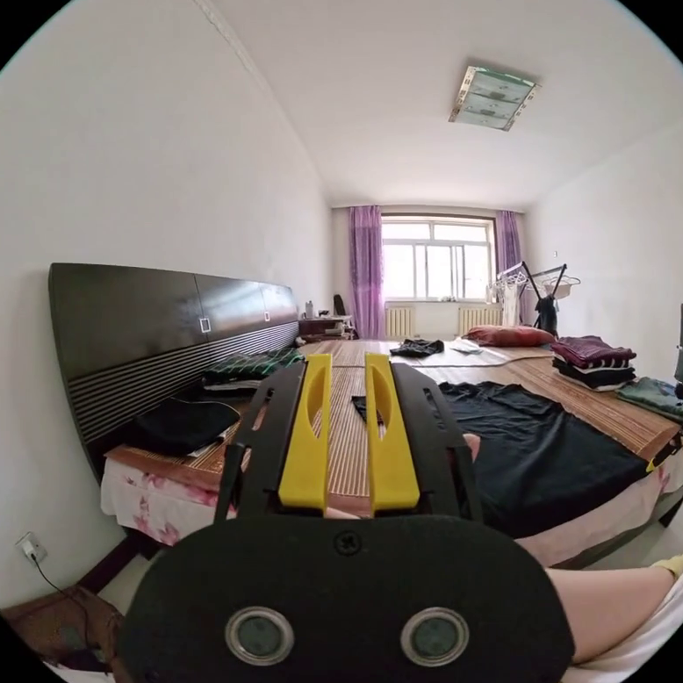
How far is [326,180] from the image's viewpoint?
4836 millimetres

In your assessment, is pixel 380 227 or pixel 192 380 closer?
pixel 192 380

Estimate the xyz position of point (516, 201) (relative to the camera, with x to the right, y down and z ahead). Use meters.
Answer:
(4.186, -3.456, 4.593)

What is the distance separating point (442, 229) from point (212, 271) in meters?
6.063

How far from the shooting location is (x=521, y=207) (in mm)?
4795

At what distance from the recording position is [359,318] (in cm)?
613.1

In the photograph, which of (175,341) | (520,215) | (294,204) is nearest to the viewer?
(175,341)

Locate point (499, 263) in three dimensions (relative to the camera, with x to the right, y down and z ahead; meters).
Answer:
(3.880, -1.977, 5.292)

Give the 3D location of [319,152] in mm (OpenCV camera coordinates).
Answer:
(-428, -3506, 3873)

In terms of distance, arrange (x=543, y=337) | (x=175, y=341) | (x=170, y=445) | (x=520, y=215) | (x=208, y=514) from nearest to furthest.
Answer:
(x=208, y=514)
(x=170, y=445)
(x=175, y=341)
(x=543, y=337)
(x=520, y=215)

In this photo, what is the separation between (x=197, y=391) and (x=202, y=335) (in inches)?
15.15

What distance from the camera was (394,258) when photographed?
6.243 meters

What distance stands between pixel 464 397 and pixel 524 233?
651.1 cm

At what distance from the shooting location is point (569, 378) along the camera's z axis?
3.880 ft

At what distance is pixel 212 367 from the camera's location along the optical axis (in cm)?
146.4

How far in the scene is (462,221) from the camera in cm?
569.4

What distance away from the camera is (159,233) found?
1.145 metres

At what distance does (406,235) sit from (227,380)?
19.938ft

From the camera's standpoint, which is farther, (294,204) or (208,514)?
(294,204)

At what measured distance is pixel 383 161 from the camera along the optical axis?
409.6 centimetres

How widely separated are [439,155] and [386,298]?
359.2 cm

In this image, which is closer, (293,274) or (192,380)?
(192,380)

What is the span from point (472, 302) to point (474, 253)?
4.423 feet
